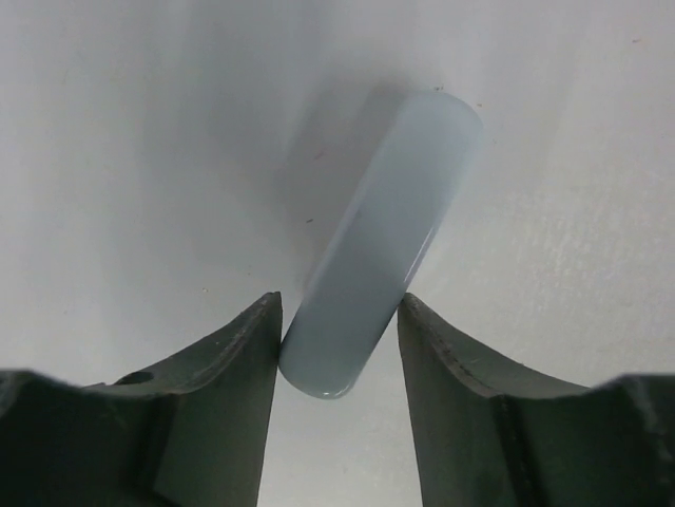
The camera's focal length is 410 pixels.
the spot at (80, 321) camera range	8.4 in
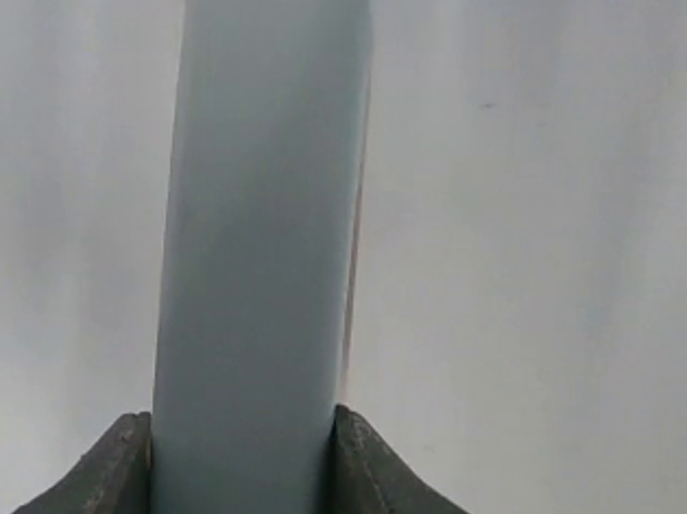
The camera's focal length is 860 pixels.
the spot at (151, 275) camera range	12.4 in
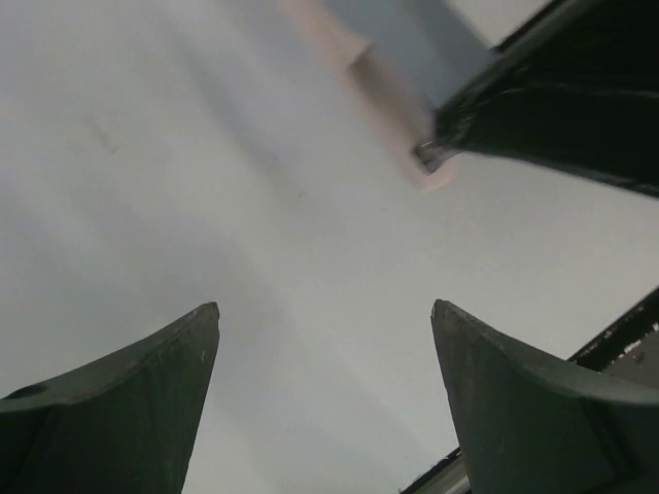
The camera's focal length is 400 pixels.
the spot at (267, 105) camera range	9.9 in
